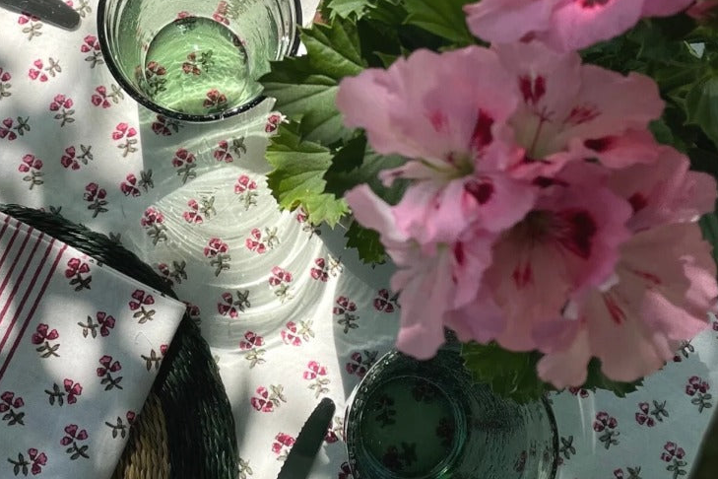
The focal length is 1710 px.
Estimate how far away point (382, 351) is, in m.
0.874
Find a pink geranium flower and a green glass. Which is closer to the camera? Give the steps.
Pink geranium flower: at (510, 188), depth ≈ 56.1 cm
Green glass: at (446, 452), depth ≈ 86.3 cm
Comparison: 56.1 < 86.3
Answer: pink geranium flower
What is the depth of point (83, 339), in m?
0.842
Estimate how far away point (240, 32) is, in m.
0.898
